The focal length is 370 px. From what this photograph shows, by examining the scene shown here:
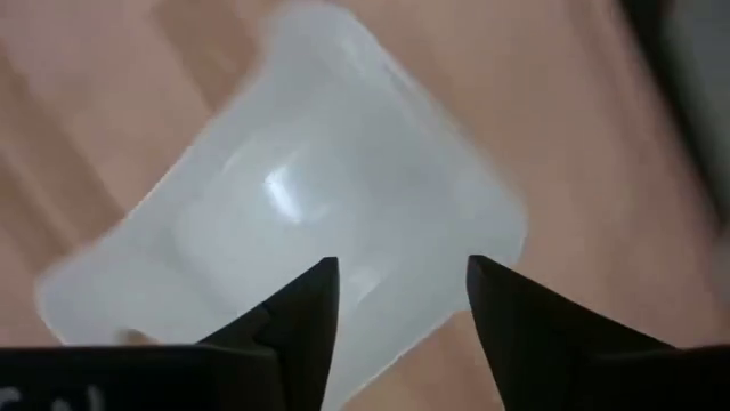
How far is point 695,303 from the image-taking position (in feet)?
0.817

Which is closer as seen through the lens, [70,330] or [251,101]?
[251,101]

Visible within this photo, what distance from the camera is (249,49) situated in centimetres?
22.1

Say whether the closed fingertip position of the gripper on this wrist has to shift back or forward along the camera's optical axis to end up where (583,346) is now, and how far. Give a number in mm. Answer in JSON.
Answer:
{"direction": "back", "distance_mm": 51}

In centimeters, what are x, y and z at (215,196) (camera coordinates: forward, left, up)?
(24.0, 10.0, 0.8)

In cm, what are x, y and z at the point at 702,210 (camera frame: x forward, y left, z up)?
(23.4, -21.4, -0.1)

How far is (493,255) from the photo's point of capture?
24.5cm

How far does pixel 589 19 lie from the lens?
0.212 m

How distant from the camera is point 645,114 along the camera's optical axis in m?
0.222

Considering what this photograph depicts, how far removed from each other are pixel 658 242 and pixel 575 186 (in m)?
0.070

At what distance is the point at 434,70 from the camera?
22.0cm

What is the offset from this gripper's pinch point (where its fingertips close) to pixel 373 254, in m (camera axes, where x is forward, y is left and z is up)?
(0.137, 0.007, -0.011)

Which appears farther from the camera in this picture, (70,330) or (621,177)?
(70,330)

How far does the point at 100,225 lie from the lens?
0.247 metres

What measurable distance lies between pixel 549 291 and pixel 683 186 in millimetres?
223

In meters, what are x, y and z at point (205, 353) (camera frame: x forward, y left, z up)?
(0.037, 0.016, -0.014)

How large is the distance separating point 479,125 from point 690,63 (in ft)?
0.412

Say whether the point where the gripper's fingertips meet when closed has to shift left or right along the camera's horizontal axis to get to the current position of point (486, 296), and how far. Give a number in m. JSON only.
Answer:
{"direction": "right", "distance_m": 0.019}

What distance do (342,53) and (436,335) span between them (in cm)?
19.6

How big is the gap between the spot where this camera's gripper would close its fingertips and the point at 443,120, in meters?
0.143

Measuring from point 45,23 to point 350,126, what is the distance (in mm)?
193

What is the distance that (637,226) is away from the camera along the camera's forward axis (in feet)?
0.781

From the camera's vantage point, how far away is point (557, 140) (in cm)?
22.7
